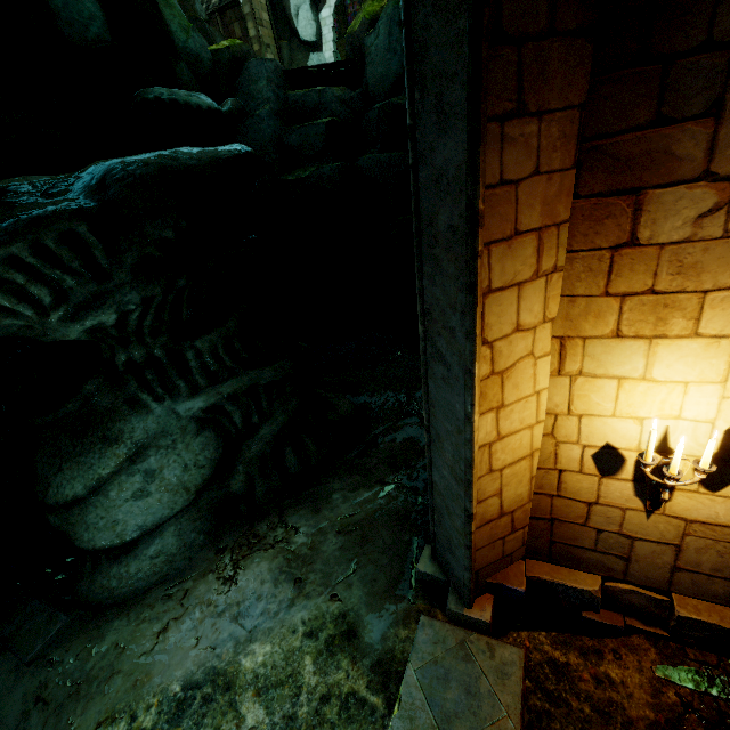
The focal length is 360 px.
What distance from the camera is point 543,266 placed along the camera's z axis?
2602 millimetres

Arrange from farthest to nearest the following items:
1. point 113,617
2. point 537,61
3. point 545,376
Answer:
point 113,617, point 545,376, point 537,61

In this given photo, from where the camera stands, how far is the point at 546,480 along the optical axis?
3.54 meters

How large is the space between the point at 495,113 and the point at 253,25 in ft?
93.3

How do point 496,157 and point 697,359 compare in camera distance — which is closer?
point 496,157

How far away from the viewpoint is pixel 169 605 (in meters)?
4.93

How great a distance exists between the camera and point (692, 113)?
2.06m

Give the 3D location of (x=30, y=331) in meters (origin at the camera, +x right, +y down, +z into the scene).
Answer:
(-3.91, -0.39, 4.27)

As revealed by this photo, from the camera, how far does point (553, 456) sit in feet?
11.1

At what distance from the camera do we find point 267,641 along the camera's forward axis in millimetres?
4297

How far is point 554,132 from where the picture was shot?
7.29 feet

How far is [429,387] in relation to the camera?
11.3 ft

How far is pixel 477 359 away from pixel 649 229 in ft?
4.45

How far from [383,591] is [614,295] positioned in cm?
414

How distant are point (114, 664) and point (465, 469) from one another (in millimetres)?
4945

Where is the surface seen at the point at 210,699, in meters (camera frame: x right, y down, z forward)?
(-1.65, 3.58, 3.91)

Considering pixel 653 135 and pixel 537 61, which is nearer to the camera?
pixel 537 61

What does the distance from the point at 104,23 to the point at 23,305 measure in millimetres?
8054

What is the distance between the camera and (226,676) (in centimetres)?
406

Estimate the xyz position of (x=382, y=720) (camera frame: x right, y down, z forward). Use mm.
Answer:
(170, 3411, 3504)

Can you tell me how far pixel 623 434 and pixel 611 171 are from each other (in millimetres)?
2020

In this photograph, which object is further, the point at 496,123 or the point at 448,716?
the point at 448,716

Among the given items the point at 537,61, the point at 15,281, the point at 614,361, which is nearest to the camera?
the point at 537,61
